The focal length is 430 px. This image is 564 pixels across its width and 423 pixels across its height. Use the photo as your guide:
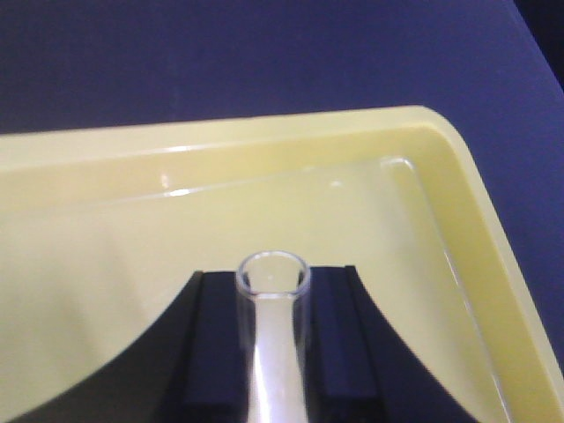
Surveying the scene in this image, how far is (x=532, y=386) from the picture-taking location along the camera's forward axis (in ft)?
0.861

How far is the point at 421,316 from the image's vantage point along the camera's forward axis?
0.888 feet

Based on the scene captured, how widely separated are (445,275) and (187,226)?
17.5 centimetres

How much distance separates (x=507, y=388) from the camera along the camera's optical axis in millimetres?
272

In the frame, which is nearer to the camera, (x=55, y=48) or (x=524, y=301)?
(x=55, y=48)

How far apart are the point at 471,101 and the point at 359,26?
0.384 feet

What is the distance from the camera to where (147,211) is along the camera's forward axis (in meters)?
0.216

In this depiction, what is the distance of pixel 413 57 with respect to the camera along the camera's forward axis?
13.91 inches

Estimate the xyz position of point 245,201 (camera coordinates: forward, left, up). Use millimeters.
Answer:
(241, 16, -4)

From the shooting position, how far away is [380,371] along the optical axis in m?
0.074

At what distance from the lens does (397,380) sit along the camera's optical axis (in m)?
0.072

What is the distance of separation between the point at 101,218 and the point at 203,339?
13.9cm

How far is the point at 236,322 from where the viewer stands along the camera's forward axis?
0.090 m

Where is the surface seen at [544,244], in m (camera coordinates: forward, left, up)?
(0.349, -0.214, -0.041)

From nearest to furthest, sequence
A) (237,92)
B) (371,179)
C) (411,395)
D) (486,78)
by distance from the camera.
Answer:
1. (411,395)
2. (237,92)
3. (371,179)
4. (486,78)

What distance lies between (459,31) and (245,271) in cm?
37.7

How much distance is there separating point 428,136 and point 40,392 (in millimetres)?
252

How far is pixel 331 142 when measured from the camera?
250mm

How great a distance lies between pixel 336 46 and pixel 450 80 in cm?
11.4

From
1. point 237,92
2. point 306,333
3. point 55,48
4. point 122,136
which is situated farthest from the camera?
point 237,92

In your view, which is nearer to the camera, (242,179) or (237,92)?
(242,179)

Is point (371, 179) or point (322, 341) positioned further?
point (371, 179)

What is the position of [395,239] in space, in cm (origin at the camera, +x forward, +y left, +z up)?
(28.2, -7.8, -3.0)
